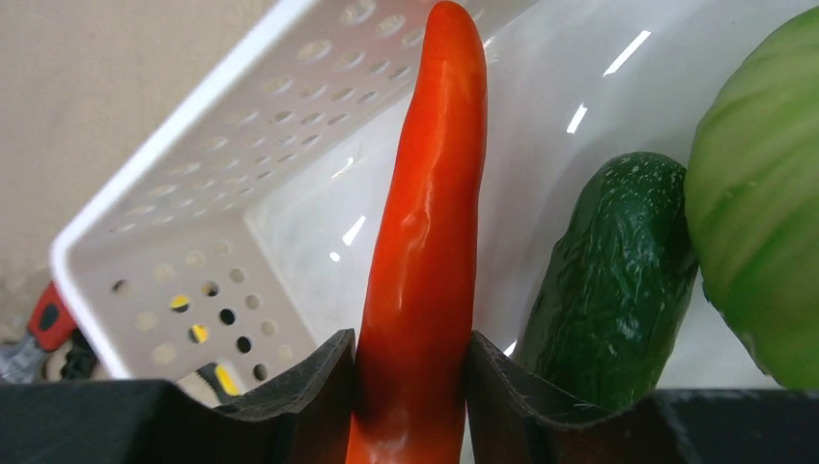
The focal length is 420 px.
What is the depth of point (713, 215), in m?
0.089
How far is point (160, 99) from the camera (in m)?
0.220
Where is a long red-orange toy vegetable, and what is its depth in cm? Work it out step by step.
Position in the image: (416, 328)
Opposite edges: (379, 231), (476, 239)
Apparent size = sqrt((476 - 379)^2 + (239 - 231)^2) = 97 px
Physical size: about 2.7 cm
Distance = focal length * physical size / apparent size = 420 * 2.7 / 97 = 11.7 cm
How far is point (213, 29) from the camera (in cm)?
19.5
